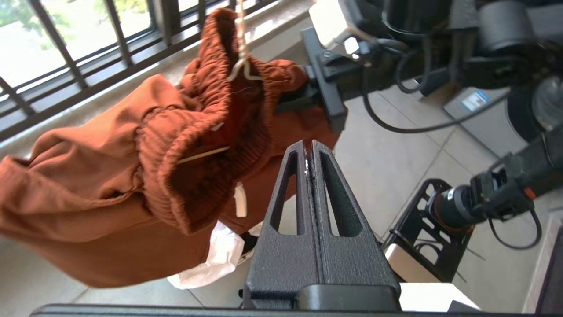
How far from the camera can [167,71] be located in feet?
2.909

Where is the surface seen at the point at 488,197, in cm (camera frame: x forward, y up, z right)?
(52.6, -6.7, 38.6)

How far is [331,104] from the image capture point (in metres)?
0.268

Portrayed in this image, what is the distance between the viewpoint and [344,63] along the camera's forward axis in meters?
0.269

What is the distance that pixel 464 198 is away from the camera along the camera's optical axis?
1.918ft

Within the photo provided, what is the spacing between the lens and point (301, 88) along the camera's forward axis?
0.279m

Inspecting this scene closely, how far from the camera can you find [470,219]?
575 mm

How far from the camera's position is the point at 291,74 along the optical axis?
0.260m

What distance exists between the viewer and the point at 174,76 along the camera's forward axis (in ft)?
2.962

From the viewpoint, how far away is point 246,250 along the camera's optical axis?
723 millimetres
